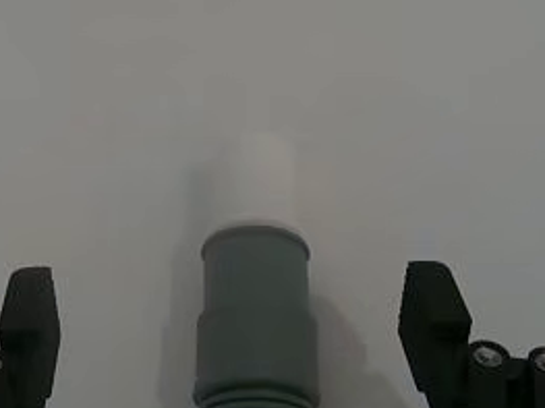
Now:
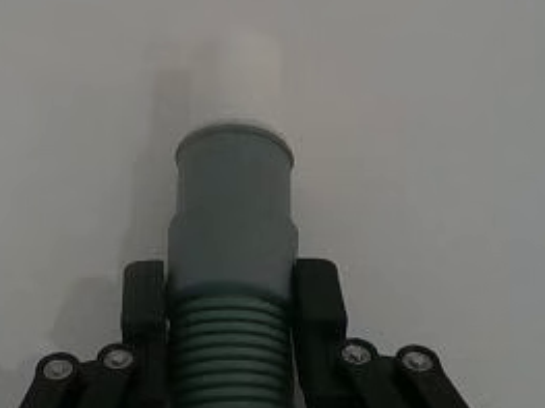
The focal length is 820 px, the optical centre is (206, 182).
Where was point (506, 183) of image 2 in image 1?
[532, 245]
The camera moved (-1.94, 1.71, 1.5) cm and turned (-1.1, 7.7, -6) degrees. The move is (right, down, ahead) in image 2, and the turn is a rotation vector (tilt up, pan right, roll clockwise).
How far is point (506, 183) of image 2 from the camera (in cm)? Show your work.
Same point in image 1: (532, 245)
Lens distortion: small
Without the rotation = (532, 245) rotated by (1.1, -7.7, 6) degrees = (403, 254)
Parallax in x = 403 - 506 = -103 px
Pixels from centre = 403 - 206 = 197 px
Depth = (focal length * move right - pixels from centre * move ahead) / parallax = (820 * (-1.94) - 197 * 1.5) / (-103) = (-1590.8 - 295.5) / (-103) = -1886.3 / (-103) = 18.3 cm
